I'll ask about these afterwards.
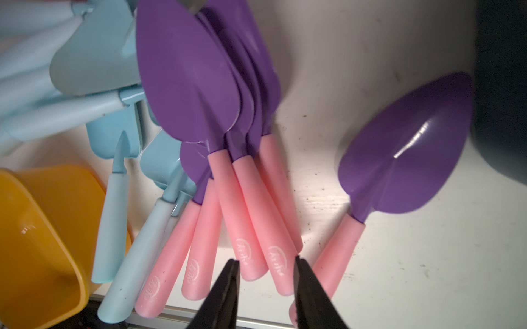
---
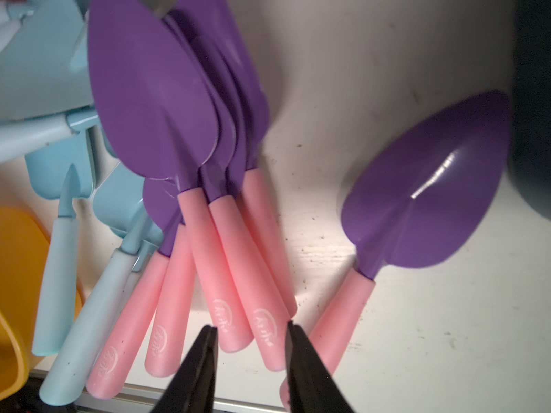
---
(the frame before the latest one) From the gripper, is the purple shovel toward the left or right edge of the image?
Right
